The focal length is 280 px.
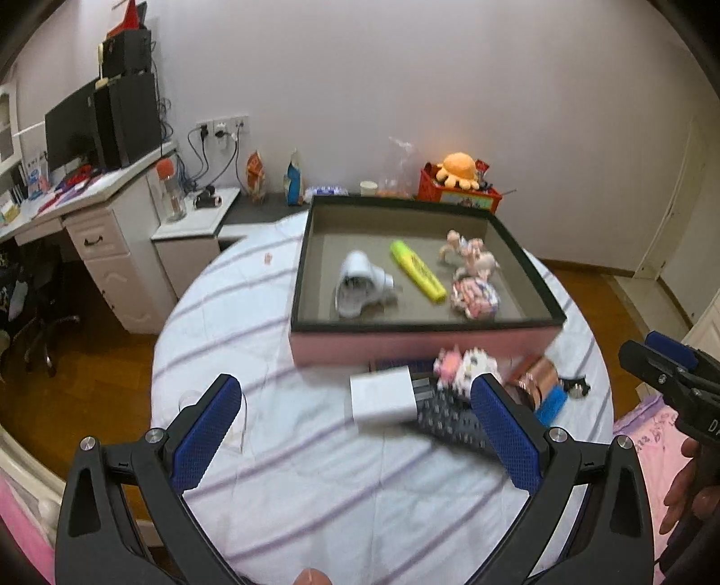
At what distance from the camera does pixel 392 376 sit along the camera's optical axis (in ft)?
0.71

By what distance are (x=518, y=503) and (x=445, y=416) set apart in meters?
0.11

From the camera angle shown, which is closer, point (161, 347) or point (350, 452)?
point (350, 452)

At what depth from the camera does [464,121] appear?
981 mm

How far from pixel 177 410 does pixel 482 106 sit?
1396 millimetres

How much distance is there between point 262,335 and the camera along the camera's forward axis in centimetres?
26.3

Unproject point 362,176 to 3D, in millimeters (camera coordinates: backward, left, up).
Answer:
(-1168, -41, 536)

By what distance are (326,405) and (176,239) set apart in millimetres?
971

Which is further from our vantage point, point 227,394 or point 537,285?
point 537,285

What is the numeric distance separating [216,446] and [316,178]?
123.0 cm

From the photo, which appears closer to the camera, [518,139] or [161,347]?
[161,347]

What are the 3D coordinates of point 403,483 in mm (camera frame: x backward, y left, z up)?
(-173, -38, -142)

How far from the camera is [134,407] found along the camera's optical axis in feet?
2.58

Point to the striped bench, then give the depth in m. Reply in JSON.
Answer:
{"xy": [279, 451], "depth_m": 0.186}

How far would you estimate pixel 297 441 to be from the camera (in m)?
0.19

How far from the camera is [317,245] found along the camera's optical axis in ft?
1.22

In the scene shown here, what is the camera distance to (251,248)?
0.36 metres

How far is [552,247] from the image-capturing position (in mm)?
1512
